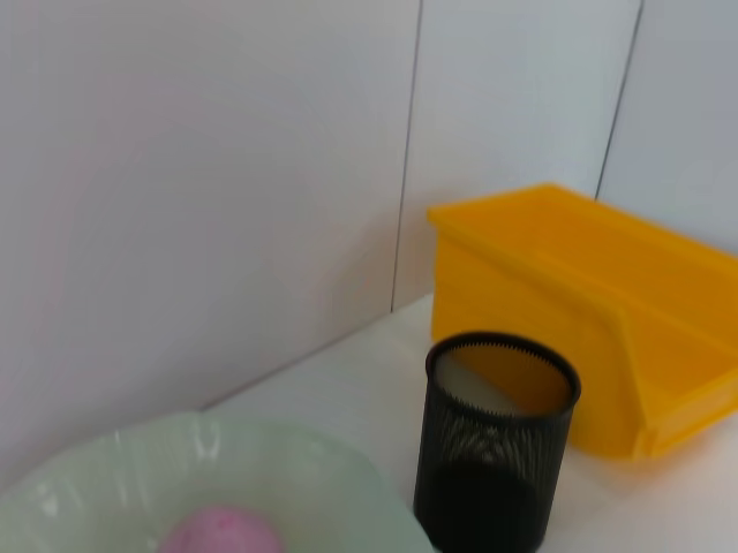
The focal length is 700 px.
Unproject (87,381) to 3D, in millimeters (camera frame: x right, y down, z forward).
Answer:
(-160, 59, 411)

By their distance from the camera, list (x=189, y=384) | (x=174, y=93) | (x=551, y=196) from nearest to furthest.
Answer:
(x=174, y=93) → (x=189, y=384) → (x=551, y=196)

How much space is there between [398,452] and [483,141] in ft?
1.017

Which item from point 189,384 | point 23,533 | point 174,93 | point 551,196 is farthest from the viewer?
point 551,196

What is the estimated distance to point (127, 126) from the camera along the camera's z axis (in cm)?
37.0

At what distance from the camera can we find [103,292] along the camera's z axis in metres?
0.397

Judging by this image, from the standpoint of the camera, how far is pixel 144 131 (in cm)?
37.9

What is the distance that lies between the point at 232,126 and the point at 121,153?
0.073m

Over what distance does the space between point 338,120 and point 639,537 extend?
1.071ft

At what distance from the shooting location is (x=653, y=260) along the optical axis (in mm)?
530

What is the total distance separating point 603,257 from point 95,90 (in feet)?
1.303

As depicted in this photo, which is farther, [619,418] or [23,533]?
[619,418]

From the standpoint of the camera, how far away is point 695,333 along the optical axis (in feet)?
1.683

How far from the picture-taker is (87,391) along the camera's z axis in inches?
16.32

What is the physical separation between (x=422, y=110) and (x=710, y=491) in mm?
339

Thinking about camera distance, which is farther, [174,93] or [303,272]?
[303,272]

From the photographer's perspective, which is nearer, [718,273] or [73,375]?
[73,375]

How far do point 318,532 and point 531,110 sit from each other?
0.469 m

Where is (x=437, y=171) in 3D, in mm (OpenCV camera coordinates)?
(65, -94, 604)

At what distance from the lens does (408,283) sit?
2.094 feet

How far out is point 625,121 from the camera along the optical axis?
840mm

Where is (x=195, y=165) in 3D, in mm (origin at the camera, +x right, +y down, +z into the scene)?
(-97, -67, 412)

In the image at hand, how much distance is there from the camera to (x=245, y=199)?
0.451 metres
